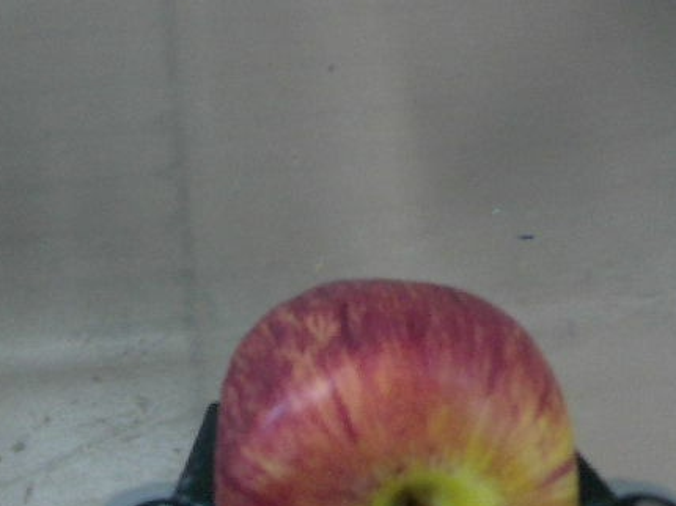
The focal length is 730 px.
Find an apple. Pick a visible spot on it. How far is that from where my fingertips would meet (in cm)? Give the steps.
Where the fingertips would meet: pixel (373, 441), depth ≈ 16.0 cm
Apple: pixel (395, 420), depth ≈ 10.8 cm
Forward = object depth − fingertip depth = 10.8 − 16.0 = -5.2 cm
Right of the fingertips ≈ -0.1 cm
Down from the fingertips ≈ -2.2 cm
Distance = √(forward² + right² + down²) = √((-5.2)² + (-0.1)² + (-2.2)²) = 5.6 cm
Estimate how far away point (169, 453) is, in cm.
29.1
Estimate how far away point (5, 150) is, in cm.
28.6
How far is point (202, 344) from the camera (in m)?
0.29
